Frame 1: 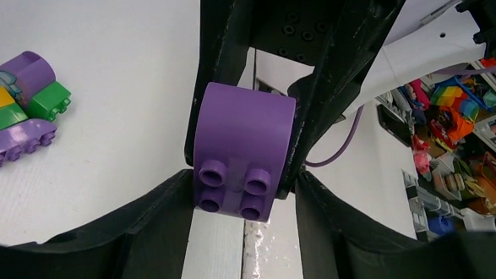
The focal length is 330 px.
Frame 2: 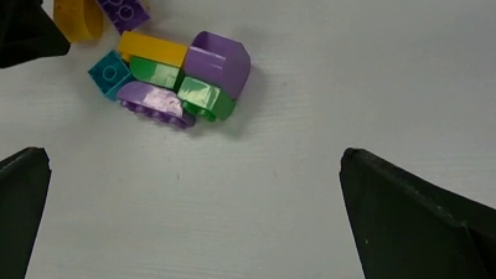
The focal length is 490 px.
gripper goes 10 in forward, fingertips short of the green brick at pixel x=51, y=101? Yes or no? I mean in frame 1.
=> no
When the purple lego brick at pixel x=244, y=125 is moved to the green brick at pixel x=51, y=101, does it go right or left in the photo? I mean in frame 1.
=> left
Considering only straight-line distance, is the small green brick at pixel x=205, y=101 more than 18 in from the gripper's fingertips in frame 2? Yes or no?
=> no
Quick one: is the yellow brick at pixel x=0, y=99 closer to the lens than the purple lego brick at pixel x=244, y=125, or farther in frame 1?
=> farther
